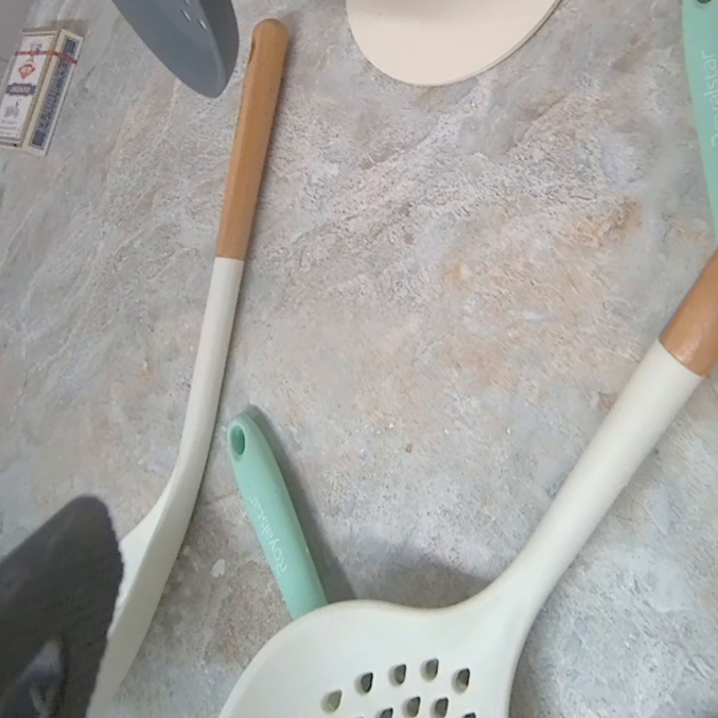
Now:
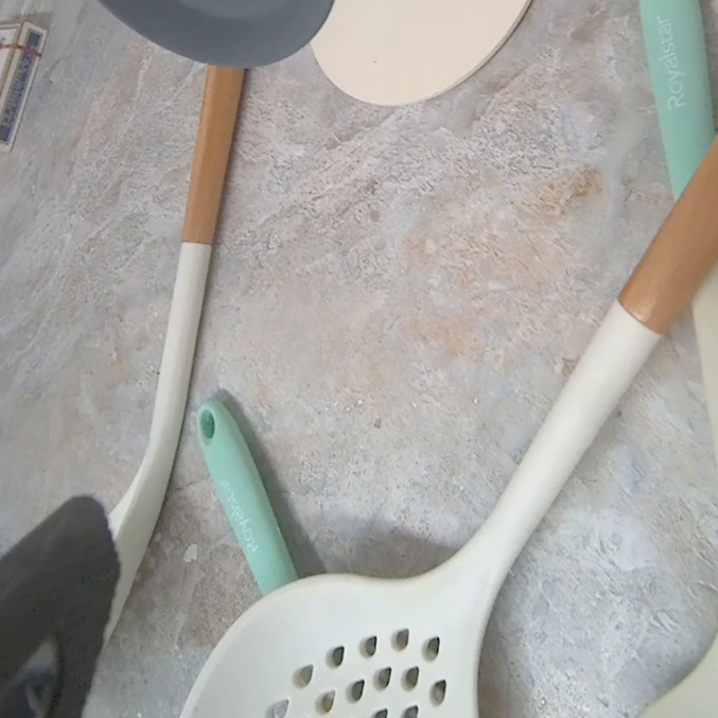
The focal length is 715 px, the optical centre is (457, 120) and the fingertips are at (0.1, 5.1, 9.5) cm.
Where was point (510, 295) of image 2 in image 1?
[545, 325]
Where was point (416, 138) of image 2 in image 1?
[452, 162]
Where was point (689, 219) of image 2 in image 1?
out of view
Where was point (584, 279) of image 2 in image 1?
[621, 313]
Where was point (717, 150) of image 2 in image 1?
out of view
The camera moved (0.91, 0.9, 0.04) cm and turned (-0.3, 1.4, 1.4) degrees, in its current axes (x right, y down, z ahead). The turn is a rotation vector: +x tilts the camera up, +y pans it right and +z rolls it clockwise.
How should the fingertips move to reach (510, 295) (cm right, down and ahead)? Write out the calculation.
Same point in image 1: (545, 325)
Lens distortion: small
Without the rotation = (545, 325) rotated by (0.3, -1.4, -1.4) degrees = (532, 318)
Parallax in y = 318 − 295 = 23 px
Pixels from centre = 318 − 120 = 198 px
Depth = (focal length × move down − pixels from centre × move ahead) ÷ parallax = (715 × 0.9 − 198 × 0.04) ÷ 23 = (643.5 − 7.92) ÷ 23 = 635.58 ÷ 23 = 27.6 cm
Right of the camera ≈ 2.1 cm
Down from the camera ≈ 6.3 cm
From the fingertips = (right, down, depth) − fingertips = (2.1, 6.3, 27.6) − (0.1, 5.1, 9.5) = (2.0, 1.2, 18.1) cm
Between the fingers? no
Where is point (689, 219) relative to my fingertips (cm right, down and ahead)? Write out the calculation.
Same point in image 1: out of view, so can't triangulate
Depth ≈ 22.1 cm
Right of the camera ≈ 7.2 cm
Down from the camera ≈ 2.8 cm
From the fingertips = (right, down, depth) − fingertips = (7.2, 2.8, 22.1) − (0.1, 5.1, 9.5) = (7.1, -2.3, 12.6) cm
Between the fingers? no
